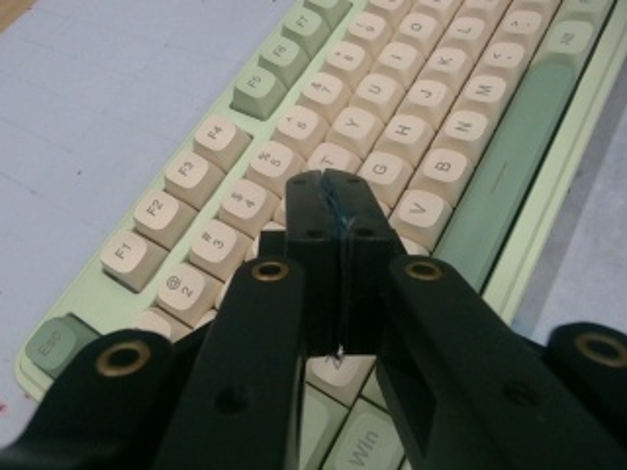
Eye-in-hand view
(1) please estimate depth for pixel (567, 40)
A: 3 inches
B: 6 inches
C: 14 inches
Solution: B
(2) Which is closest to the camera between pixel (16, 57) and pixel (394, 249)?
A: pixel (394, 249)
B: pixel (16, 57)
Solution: A
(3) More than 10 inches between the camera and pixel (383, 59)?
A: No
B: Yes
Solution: A
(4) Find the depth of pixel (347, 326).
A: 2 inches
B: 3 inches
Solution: B
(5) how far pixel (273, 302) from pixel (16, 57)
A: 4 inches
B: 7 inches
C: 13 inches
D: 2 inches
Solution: C
